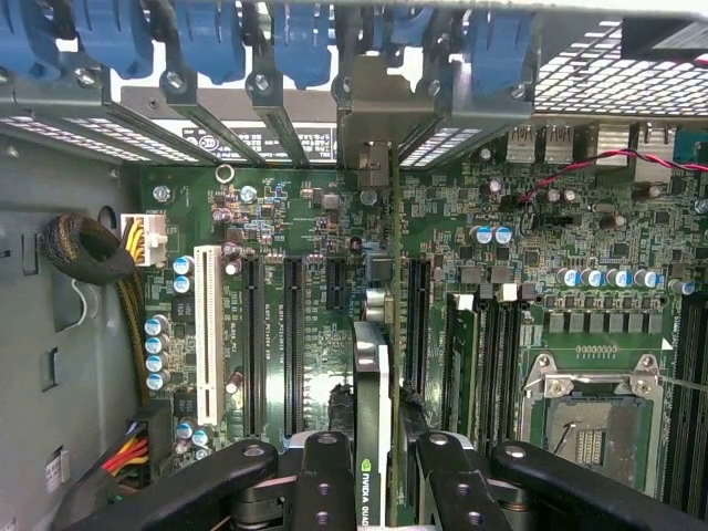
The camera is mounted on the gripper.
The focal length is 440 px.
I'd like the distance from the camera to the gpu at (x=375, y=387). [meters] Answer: 0.13 meters
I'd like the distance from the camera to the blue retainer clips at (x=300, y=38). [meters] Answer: 0.09 meters
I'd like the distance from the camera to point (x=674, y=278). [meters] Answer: 0.22 meters
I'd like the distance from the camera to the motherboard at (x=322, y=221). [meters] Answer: 0.21 meters
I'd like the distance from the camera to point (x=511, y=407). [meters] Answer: 0.22 meters
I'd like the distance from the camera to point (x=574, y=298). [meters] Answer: 0.22 meters
